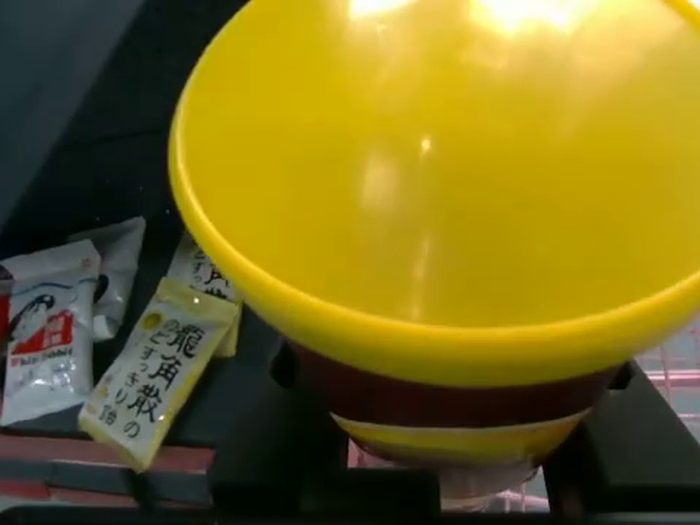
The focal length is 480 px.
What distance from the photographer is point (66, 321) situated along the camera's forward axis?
615 mm

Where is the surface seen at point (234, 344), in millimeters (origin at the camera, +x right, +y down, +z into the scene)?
(-130, 93, 555)

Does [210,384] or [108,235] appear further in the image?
[108,235]

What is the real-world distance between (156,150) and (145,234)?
176 millimetres

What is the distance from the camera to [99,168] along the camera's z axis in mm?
619

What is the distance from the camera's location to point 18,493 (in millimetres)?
1123

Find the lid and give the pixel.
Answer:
(477, 175)

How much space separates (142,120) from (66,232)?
0.341 meters

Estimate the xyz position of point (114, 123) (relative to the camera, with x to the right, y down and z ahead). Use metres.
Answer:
(-0.250, -0.149, 0.537)

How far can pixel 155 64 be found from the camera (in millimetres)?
460

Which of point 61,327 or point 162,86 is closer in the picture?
point 162,86

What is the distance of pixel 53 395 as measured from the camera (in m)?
0.598

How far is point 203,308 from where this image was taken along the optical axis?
577mm

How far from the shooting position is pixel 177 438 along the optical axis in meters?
0.522

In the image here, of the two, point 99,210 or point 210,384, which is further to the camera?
point 99,210

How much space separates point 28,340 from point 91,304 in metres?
0.089

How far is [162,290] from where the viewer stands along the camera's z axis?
61.7cm

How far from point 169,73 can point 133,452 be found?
1.242 ft
